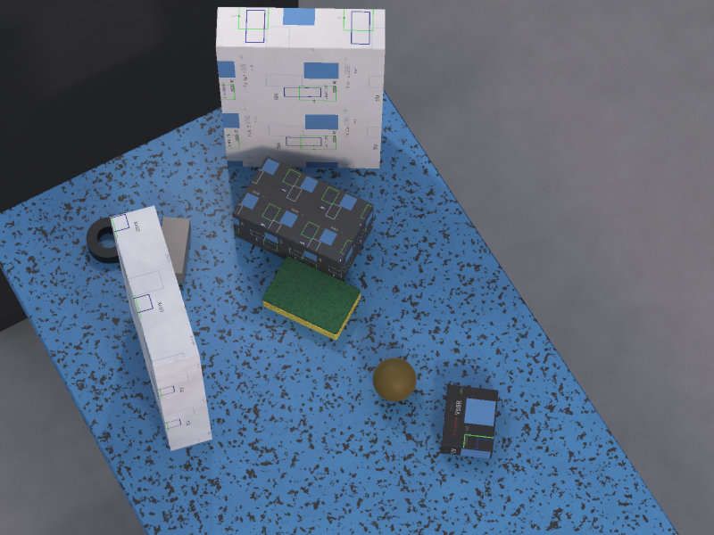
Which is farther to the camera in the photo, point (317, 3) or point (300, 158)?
point (317, 3)

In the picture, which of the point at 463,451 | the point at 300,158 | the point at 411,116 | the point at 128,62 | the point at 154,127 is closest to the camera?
the point at 463,451

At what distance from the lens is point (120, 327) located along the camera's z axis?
2.621m

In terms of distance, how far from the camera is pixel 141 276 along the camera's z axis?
2.342 meters

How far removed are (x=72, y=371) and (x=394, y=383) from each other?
423 mm

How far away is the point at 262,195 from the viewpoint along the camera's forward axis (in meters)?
2.629

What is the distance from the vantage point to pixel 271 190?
2.632 metres

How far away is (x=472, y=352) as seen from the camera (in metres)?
2.612

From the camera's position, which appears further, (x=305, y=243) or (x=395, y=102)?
(x=395, y=102)

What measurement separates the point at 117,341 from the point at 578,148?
1.240 meters

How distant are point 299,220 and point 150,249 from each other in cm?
30.9

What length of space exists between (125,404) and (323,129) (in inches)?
17.48

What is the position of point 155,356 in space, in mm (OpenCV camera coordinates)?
(-232, 102, 2299)

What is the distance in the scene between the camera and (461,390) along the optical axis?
2556mm

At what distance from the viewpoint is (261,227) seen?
8.573ft

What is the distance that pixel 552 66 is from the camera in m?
3.652

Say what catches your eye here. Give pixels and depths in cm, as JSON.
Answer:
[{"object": "block", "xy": [178, 243], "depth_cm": 263.9}, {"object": "sponge", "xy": [311, 298], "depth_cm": 261.6}]

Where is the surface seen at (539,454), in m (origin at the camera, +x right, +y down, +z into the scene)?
(0.234, 0.239, 2.552)
